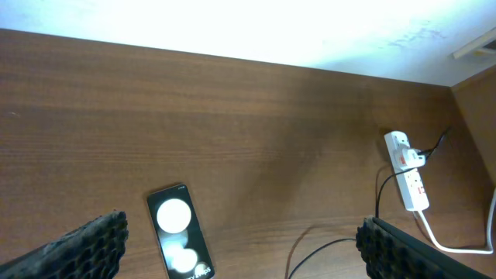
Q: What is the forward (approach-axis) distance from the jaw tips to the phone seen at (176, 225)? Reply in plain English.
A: 24.9 cm in the pointing direction.
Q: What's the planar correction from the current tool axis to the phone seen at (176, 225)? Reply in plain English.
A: Move the gripper 12.3 cm left and 24.6 cm down.
